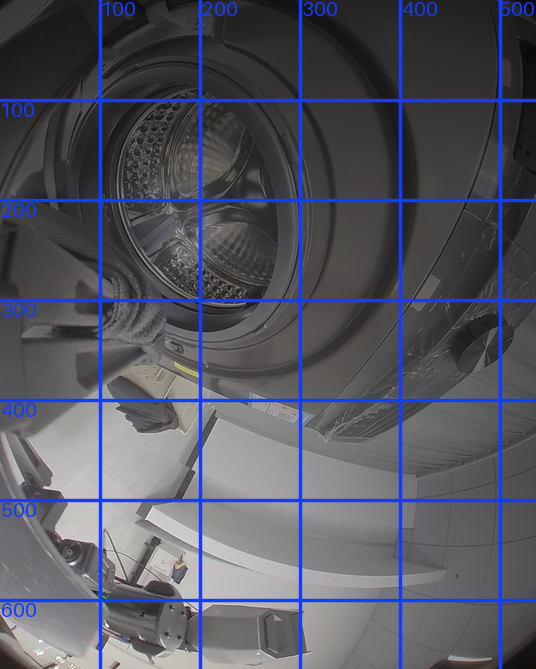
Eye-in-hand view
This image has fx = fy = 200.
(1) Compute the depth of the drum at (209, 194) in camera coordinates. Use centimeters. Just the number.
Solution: 41.0
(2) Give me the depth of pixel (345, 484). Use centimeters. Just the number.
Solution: 199.2
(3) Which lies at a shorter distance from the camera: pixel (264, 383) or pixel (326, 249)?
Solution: pixel (326, 249)
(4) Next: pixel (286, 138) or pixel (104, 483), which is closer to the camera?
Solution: pixel (286, 138)
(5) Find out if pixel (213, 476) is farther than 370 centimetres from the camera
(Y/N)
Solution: N
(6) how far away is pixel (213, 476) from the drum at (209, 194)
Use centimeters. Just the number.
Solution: 255.2
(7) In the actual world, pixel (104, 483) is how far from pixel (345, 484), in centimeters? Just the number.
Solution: 236.5
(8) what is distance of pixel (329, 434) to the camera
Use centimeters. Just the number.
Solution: 33.5
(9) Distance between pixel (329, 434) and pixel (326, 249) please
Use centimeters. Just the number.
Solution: 31.3
